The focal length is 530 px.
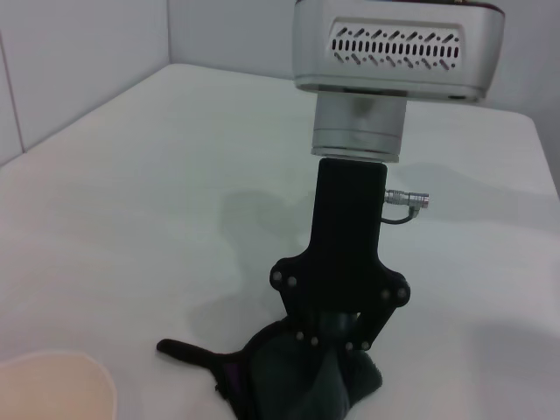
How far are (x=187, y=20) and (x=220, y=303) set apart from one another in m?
0.591

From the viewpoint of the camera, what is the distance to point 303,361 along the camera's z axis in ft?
1.089

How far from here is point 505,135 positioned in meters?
0.749

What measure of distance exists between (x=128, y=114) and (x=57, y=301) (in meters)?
0.368

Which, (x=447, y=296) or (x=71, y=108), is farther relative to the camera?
(x=71, y=108)

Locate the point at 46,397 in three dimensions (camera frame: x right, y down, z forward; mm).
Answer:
(-114, 93, 270)

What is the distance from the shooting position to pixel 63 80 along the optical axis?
649 mm

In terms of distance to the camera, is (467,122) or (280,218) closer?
(280,218)

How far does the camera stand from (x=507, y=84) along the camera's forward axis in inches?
31.76

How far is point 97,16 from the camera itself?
685 millimetres

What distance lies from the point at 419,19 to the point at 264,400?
23.6cm

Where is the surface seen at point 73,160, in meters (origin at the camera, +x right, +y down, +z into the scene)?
(-0.225, -0.058, 0.604)

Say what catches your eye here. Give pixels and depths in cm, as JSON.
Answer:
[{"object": "cloth", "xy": [297, 376], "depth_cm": 33.1}]

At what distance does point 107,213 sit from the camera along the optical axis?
20.52 inches

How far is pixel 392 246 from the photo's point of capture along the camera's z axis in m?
0.508

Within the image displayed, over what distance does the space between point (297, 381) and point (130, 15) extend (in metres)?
0.617

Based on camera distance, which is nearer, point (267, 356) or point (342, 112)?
point (342, 112)

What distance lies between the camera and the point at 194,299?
42.7cm
